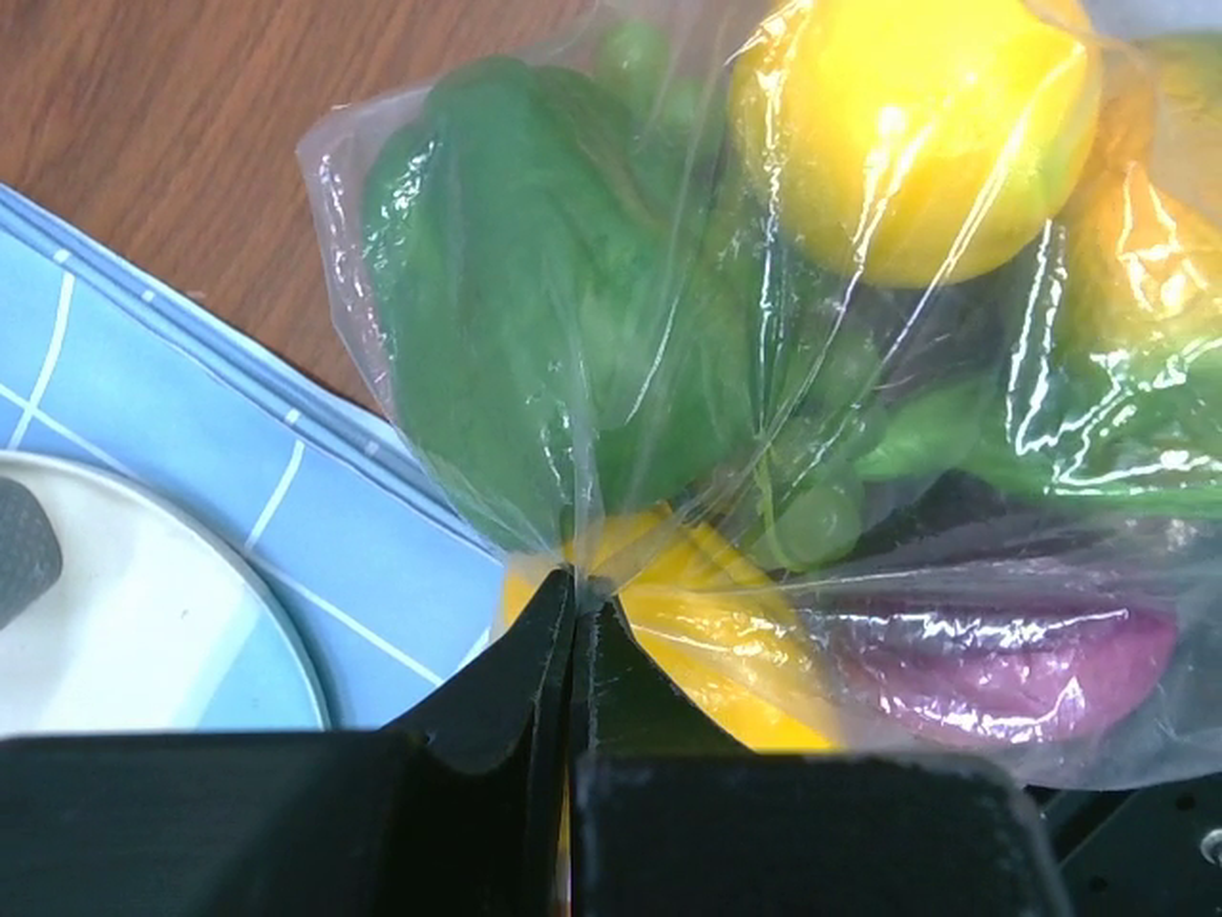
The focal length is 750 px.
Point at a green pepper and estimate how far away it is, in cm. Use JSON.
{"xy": [562, 319], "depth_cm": 15.0}
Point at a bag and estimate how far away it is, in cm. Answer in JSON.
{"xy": [791, 316], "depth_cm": 17.6}
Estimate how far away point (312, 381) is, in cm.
23.4
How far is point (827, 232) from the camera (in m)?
0.167
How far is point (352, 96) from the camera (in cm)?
21.3
